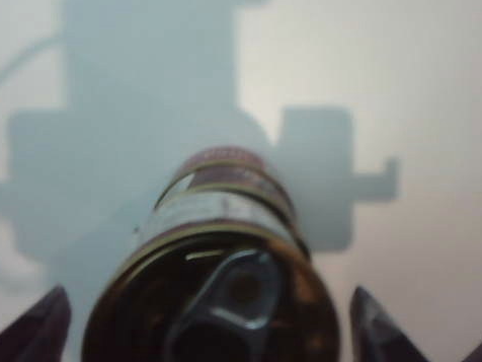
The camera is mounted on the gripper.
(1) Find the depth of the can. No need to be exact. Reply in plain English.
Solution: Around 0.09 metres.
